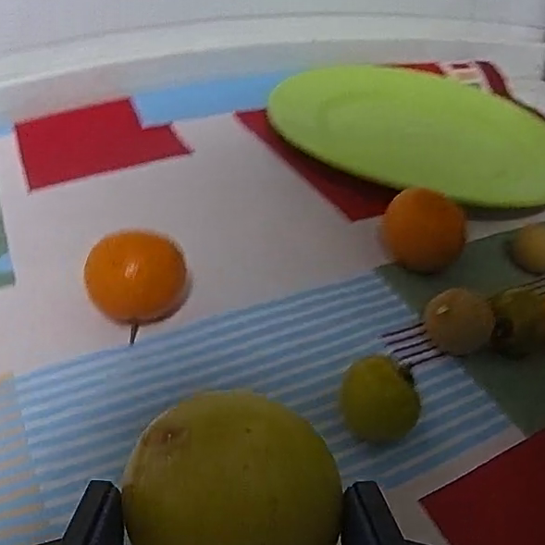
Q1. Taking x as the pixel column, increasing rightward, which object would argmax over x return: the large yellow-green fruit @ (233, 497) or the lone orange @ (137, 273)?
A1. the large yellow-green fruit

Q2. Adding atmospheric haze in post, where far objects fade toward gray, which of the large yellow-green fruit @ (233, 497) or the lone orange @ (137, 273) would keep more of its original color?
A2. the large yellow-green fruit

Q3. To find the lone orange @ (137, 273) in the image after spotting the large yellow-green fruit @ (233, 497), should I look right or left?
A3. left

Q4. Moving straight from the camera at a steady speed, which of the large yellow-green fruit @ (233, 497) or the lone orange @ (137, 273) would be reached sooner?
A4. the large yellow-green fruit

